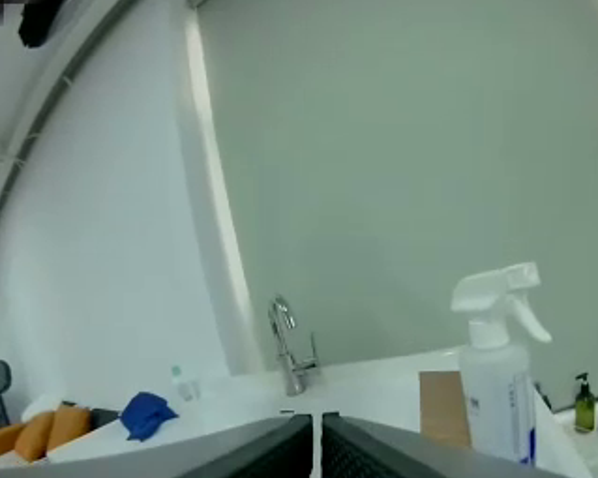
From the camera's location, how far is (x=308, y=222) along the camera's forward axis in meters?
0.926

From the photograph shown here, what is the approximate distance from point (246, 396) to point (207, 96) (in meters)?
1.178

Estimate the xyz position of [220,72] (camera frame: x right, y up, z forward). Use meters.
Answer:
(-0.343, 0.727, 1.148)

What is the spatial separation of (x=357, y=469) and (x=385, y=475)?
0.014m

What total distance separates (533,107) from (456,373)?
0.805 metres

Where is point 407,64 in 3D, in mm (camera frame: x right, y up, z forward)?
(337, 569, 815)

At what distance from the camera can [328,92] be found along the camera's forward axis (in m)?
0.923

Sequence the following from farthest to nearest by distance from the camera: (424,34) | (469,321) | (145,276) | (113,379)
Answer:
(113,379) > (145,276) > (424,34) > (469,321)

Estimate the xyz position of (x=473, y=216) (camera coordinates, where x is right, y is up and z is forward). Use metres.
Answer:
(0.487, 0.074, 0.717)

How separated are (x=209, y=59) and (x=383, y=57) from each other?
0.789m

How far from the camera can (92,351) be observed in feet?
4.097

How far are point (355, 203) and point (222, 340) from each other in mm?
604

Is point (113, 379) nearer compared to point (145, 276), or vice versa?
point (145, 276)

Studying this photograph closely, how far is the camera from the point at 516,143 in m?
0.673

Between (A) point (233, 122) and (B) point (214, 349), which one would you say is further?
(A) point (233, 122)

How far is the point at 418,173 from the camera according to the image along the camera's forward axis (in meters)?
0.787

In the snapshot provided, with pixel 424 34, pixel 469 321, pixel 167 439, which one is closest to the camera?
pixel 469 321

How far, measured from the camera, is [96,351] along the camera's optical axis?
1.229 metres

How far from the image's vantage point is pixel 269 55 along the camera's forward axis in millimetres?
1042

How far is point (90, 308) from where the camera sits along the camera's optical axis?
1.245m

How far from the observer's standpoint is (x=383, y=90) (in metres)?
0.844

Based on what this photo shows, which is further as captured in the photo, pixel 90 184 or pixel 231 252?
pixel 90 184

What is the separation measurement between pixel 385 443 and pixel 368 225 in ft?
2.620
